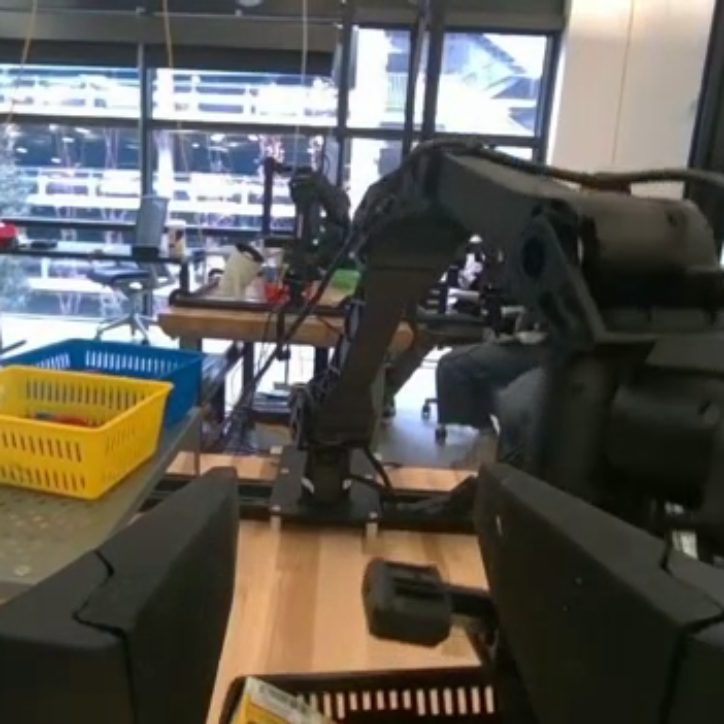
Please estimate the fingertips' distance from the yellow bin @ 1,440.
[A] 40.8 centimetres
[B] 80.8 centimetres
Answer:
[A]
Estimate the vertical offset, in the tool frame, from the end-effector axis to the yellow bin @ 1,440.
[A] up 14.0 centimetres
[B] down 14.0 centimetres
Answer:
[B]
